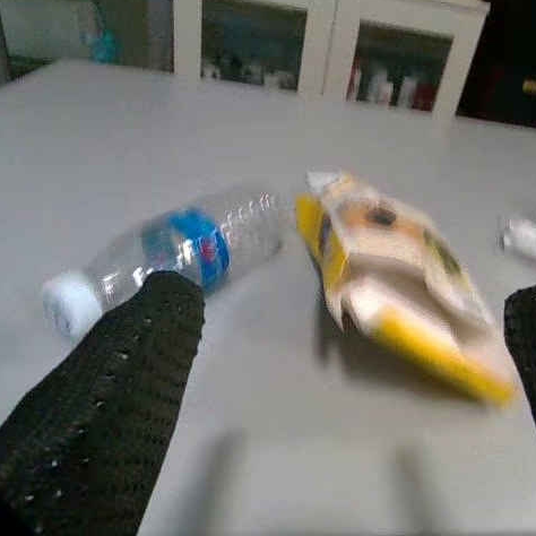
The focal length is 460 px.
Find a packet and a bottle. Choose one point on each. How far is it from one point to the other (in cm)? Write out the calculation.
Packet: at (392, 275), depth ~ 23.8 cm
Bottle: at (212, 241), depth ~ 25.8 cm
Offset across the image ~ 10.0 cm
Depth offset = 25.8 - 23.8 = 2.0 cm
Total distance = sqrt(offset across the image**2 + depth offset**2) = sqrt(10.0**2 + 2.0**2) = 10.2 cm
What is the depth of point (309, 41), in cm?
103.1
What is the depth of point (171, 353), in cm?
8.1
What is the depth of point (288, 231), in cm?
36.2
